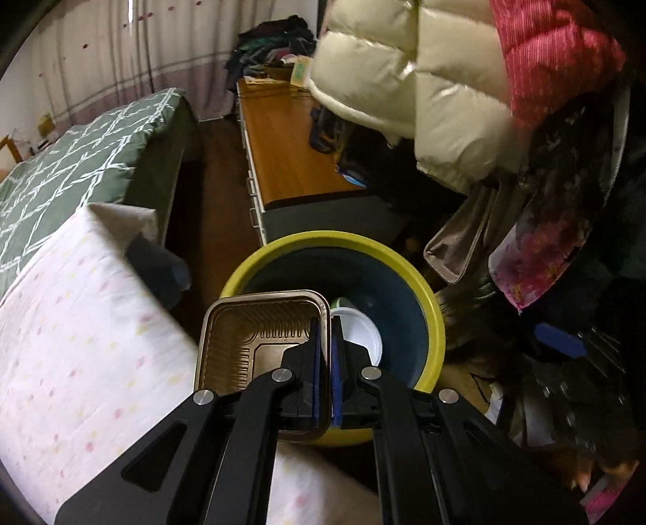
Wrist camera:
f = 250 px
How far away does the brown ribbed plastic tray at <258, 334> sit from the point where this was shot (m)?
0.131 m
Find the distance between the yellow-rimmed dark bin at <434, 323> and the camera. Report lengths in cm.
24.3 cm
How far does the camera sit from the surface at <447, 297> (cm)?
39.6 cm
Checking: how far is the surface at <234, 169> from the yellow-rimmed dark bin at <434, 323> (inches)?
70.1 in
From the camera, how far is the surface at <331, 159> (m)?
0.651 m
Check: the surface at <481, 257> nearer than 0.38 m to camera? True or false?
true
